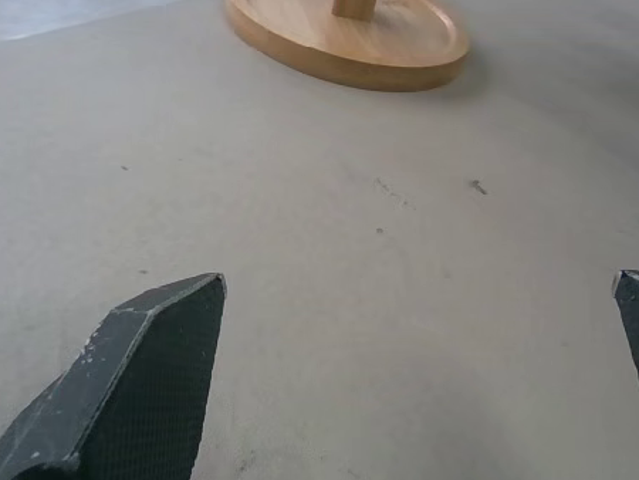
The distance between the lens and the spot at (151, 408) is 73 mm.
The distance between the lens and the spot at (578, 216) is 210 mm.
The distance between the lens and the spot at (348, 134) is 223 mm.
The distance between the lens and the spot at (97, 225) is 163 mm.
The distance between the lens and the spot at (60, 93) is 205 mm.
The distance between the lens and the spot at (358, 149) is 216 mm.
